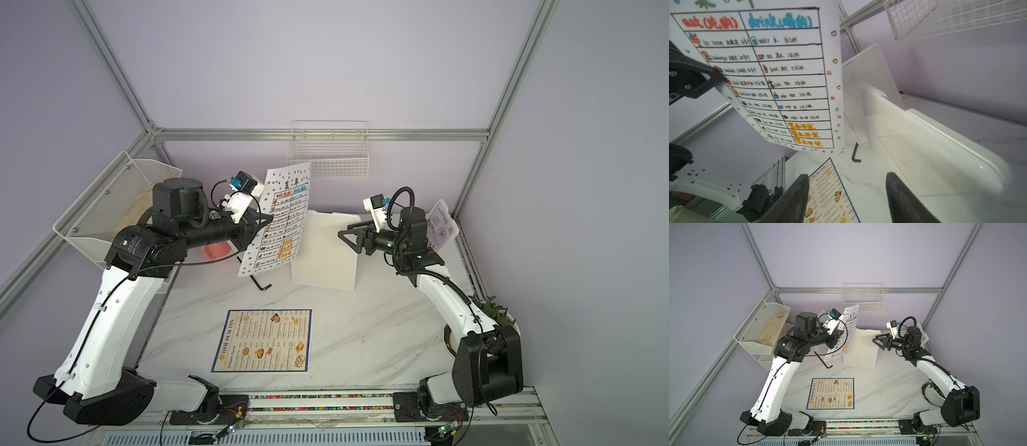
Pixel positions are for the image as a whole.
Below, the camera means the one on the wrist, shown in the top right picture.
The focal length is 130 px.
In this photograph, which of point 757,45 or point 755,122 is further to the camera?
point 755,122

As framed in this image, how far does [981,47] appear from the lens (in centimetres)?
31.3

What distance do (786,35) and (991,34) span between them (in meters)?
0.431

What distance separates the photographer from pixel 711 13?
0.414 feet

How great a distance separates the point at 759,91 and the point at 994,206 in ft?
0.859

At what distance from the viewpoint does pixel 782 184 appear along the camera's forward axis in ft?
2.020

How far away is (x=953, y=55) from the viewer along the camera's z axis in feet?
1.226

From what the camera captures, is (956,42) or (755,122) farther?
(956,42)

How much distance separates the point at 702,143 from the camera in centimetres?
59.9

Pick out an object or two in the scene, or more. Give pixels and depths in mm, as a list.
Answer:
- white table menu (777,77): 164 mm

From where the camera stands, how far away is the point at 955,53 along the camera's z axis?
1.198ft

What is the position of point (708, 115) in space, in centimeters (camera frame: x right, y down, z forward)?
(-62.2, 3.0, 56.7)

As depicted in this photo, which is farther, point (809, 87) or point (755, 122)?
point (755, 122)

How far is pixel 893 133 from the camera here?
19.2cm

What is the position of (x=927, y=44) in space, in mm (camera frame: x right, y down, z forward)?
(272, -199, 416)

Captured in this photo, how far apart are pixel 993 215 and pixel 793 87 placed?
0.717 ft

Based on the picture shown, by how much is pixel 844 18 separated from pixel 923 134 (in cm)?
72.4

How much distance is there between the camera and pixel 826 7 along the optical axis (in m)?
0.118
